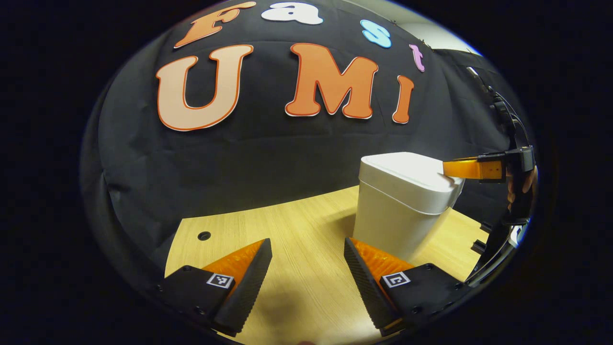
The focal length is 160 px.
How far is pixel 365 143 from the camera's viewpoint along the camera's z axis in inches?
23.24

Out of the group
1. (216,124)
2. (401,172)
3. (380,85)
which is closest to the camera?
(401,172)

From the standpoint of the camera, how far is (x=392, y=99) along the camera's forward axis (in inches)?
20.58

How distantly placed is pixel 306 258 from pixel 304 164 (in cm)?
35.4

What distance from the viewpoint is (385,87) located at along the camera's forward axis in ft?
1.57

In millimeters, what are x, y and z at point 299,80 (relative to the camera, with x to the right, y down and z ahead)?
(-22, -316, 364)

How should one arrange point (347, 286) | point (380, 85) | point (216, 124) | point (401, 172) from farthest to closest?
1. point (380, 85)
2. point (216, 124)
3. point (347, 286)
4. point (401, 172)

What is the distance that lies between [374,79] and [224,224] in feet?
2.82

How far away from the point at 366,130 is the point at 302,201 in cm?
43.1

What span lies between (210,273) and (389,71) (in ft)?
2.65

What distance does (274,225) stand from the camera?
1.682ft

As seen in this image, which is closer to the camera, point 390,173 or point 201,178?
point 390,173

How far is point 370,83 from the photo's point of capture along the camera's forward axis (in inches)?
17.49

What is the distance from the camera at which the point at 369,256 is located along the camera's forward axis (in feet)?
0.33

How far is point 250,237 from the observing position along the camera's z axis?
44.9 cm

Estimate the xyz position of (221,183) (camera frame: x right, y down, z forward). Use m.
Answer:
(-0.286, 0.027, 0.460)

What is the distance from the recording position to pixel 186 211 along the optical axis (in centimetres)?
45.2

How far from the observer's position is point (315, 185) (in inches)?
24.34

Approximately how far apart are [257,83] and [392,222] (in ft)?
1.61

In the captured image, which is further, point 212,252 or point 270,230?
point 270,230

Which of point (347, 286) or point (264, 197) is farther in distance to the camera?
point (264, 197)

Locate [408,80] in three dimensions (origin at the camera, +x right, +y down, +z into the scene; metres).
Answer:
(0.513, -0.549, 0.494)

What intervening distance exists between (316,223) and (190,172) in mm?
477
